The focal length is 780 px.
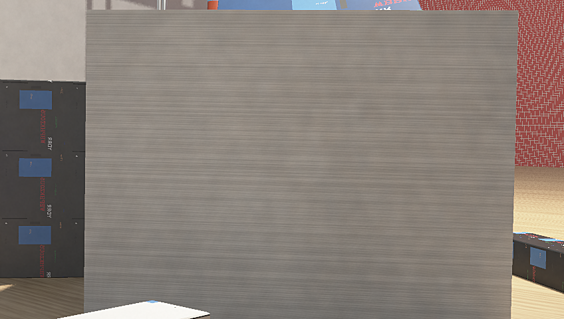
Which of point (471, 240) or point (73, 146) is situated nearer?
point (471, 240)

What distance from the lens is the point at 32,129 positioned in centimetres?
70.8

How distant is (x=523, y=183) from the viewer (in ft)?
8.192

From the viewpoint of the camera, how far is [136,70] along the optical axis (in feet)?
1.819

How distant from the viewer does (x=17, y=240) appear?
709 mm

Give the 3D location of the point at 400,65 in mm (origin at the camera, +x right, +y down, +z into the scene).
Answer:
(81, -65, 539)

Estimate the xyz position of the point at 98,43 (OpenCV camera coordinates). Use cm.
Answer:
(-13.0, -8.2, 55.6)

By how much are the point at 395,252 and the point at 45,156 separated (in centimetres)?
34.4

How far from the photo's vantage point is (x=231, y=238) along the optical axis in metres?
0.552

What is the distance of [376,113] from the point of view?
1.774 ft

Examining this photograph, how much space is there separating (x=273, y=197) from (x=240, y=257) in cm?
4.9

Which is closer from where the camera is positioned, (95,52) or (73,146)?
(95,52)

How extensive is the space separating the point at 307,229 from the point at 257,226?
3.5cm

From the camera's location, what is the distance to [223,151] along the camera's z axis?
55.0cm

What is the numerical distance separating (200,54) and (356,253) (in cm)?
17.7

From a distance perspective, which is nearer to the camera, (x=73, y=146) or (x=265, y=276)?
(x=265, y=276)

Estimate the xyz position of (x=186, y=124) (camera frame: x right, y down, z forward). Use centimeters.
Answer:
(-6.7, -2.5, 55.2)

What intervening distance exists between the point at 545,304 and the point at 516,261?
137 millimetres

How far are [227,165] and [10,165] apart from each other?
0.259 meters

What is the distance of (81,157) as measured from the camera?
2.345 feet

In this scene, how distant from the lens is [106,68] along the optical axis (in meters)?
0.556
